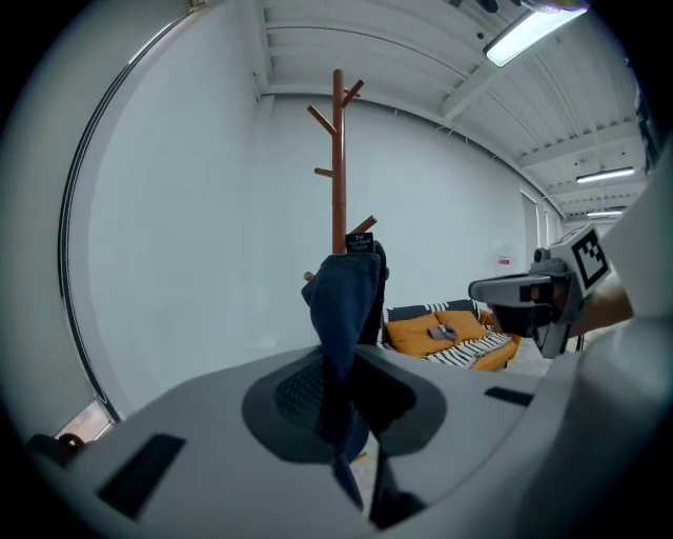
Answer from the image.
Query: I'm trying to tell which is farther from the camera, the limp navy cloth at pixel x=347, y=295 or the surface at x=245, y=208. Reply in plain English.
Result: Of the limp navy cloth at pixel x=347, y=295 and the surface at x=245, y=208, the more remote from the camera is the surface at x=245, y=208.
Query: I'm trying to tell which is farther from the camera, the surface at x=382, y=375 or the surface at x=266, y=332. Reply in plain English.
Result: Of the surface at x=382, y=375 and the surface at x=266, y=332, the more remote from the camera is the surface at x=266, y=332.
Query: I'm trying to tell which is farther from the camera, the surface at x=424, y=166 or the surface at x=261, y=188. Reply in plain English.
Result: Of the surface at x=424, y=166 and the surface at x=261, y=188, the more remote from the camera is the surface at x=424, y=166.
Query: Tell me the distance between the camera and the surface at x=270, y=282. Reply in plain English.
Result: The depth at the surface at x=270, y=282 is 1151 mm.
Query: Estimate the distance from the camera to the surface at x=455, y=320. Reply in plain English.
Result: The surface at x=455, y=320 is at a depth of 1216 mm.
